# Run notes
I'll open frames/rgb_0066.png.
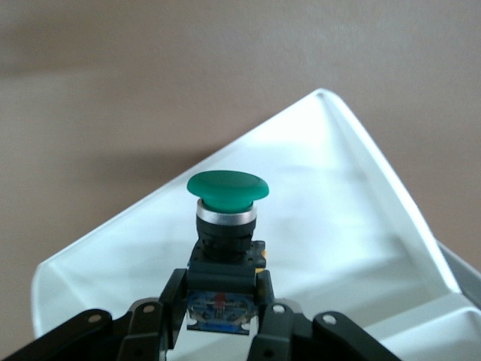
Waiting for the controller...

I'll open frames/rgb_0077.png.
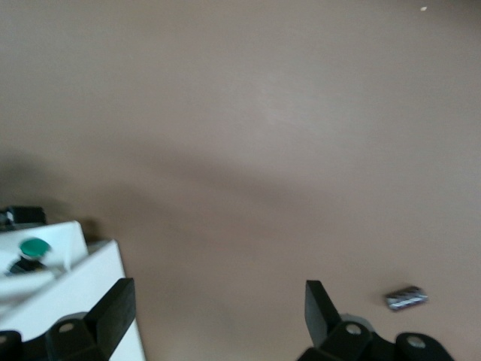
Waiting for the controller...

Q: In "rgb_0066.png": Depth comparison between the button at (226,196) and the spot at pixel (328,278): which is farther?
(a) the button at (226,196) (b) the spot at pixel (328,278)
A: (b)
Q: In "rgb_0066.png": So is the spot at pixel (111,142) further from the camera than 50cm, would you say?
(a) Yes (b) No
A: (b)
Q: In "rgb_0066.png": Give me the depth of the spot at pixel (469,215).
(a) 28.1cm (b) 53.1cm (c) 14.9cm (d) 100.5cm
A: (a)
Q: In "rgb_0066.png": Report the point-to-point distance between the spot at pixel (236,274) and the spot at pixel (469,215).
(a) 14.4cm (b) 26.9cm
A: (b)
